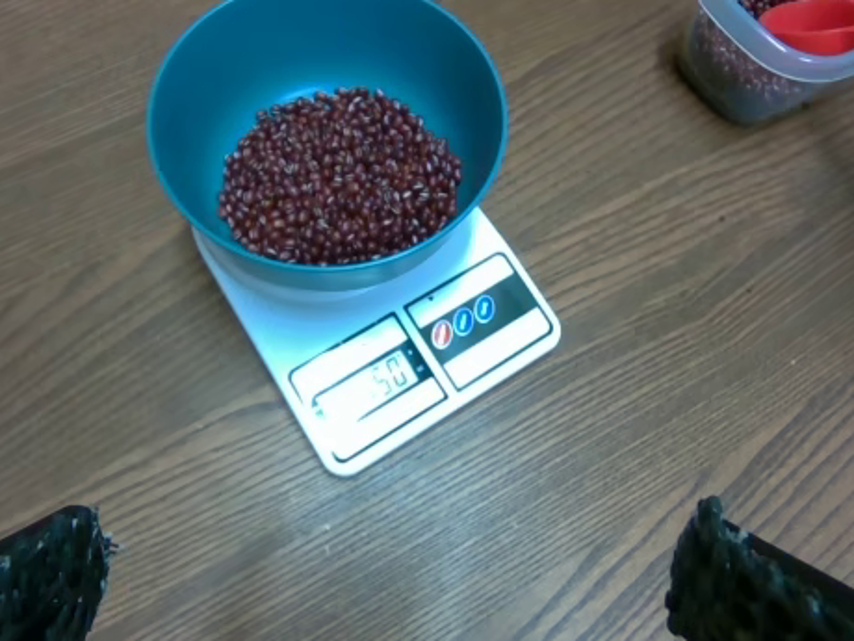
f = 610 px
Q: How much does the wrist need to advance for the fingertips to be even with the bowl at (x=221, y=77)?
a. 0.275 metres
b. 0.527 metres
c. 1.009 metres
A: a.
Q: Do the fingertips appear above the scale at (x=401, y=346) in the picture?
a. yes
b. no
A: b.
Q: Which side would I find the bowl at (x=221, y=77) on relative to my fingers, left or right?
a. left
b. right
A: a.
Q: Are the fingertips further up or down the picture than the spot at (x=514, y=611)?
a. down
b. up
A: b.
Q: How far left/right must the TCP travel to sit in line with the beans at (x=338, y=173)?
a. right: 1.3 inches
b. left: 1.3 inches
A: b.
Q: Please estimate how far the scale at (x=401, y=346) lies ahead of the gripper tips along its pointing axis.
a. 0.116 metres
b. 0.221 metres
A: b.
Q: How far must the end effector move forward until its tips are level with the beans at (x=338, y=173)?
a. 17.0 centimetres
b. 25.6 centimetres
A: b.
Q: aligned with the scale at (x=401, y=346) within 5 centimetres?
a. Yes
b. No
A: b.
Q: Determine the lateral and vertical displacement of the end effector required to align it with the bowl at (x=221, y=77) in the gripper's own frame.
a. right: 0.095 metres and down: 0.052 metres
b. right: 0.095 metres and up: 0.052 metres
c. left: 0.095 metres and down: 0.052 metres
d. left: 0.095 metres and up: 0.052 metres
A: d.
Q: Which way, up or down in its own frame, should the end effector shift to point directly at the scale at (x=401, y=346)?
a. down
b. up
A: a.
